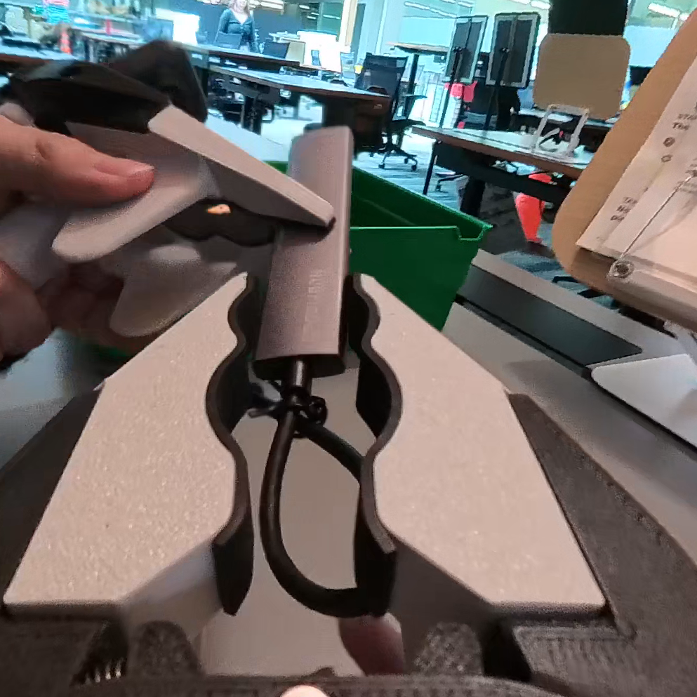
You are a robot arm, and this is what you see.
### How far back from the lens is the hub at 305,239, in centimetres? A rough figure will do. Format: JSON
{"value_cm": 16}

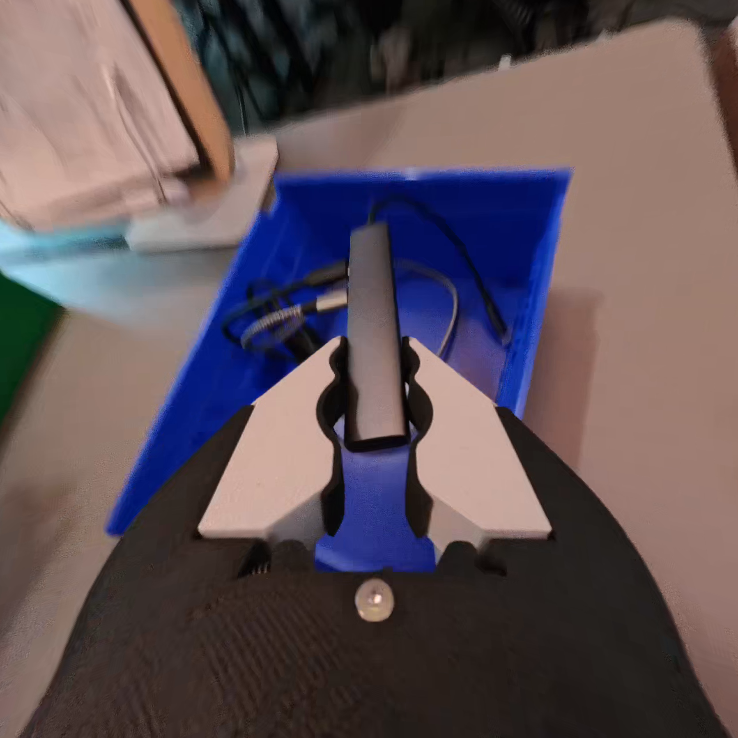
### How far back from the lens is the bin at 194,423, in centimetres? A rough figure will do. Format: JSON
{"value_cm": 24}

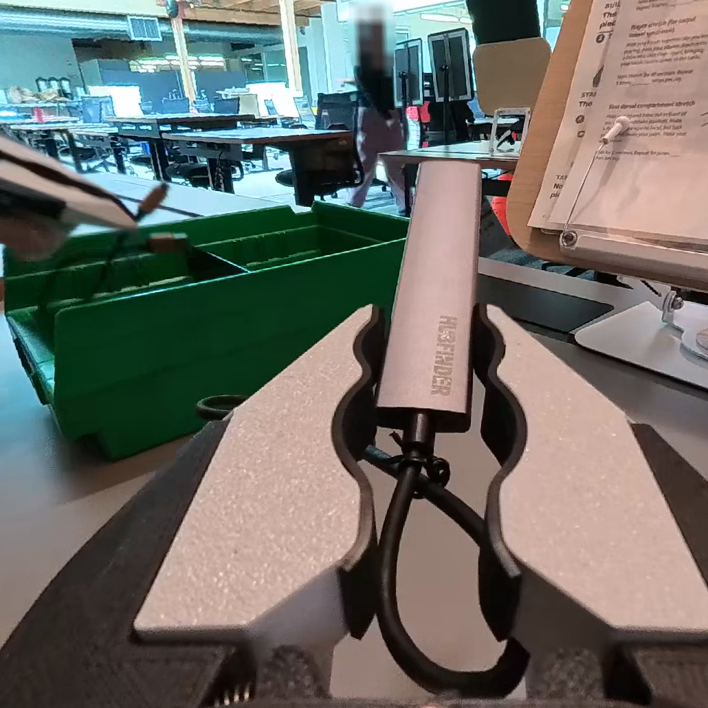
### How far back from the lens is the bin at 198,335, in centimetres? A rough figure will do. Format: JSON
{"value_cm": 35}

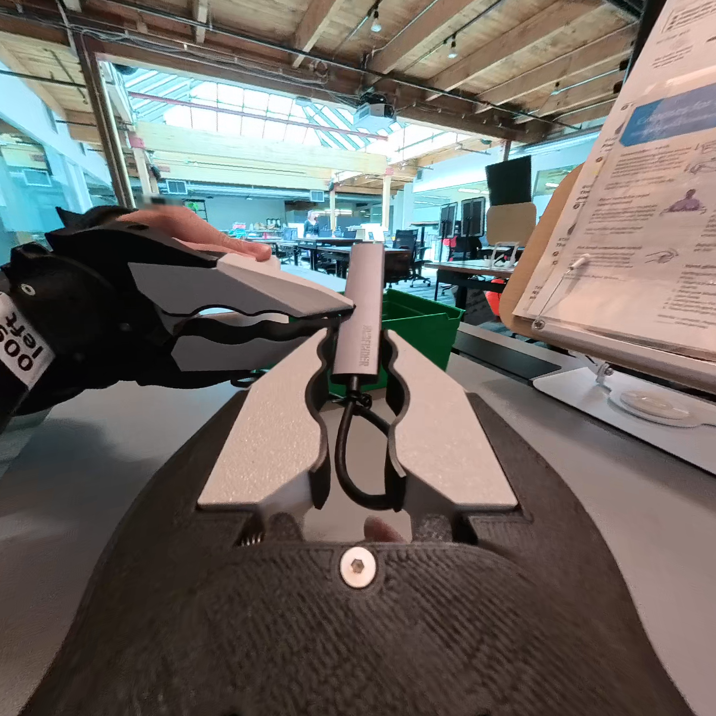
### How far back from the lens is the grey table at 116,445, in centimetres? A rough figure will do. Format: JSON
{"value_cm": 31}

